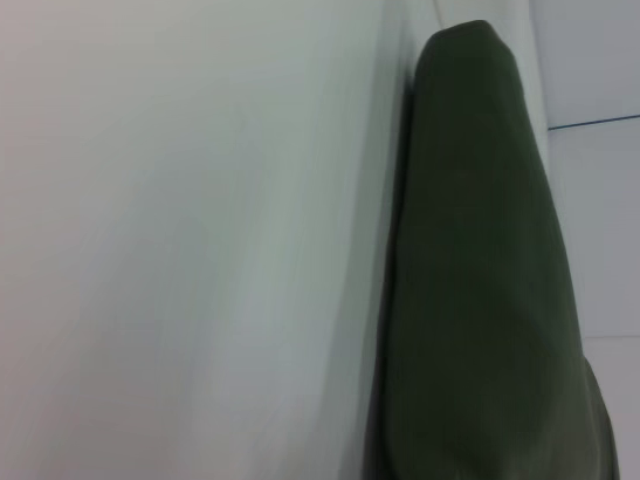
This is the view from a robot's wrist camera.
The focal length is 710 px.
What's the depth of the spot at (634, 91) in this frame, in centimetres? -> 109.1 centimetres.
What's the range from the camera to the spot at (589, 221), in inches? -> Its depth is about 41.7 inches.
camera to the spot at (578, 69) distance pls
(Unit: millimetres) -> 1076 millimetres from the camera.
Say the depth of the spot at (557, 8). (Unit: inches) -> It's about 39.4 inches away.
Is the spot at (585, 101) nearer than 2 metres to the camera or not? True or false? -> True.
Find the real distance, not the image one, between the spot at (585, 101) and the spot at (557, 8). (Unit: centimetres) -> Straight line: 17.9 centimetres.
